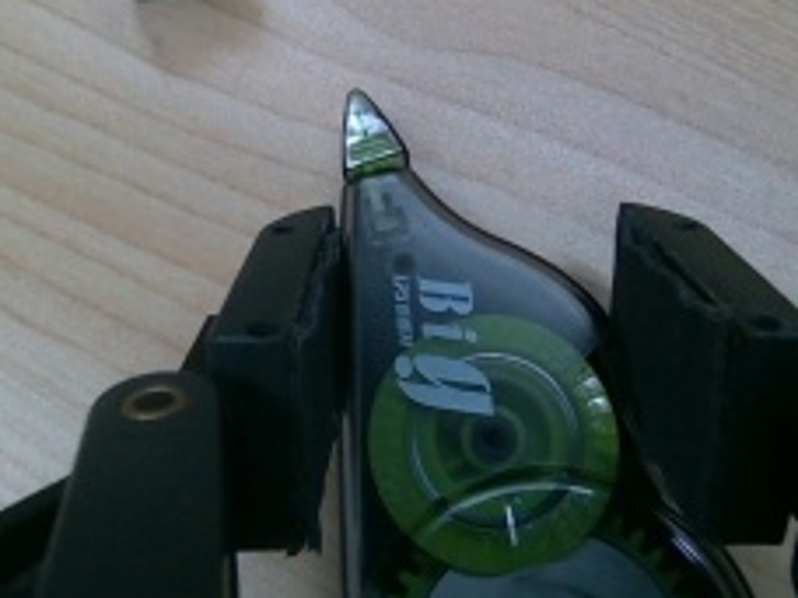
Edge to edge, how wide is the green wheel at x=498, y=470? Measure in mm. I'd put it at 26 mm.
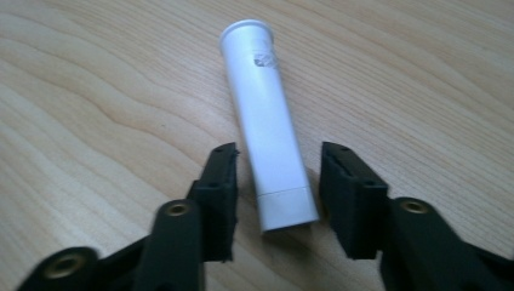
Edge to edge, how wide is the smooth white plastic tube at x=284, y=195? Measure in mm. I'd put it at 19 mm.
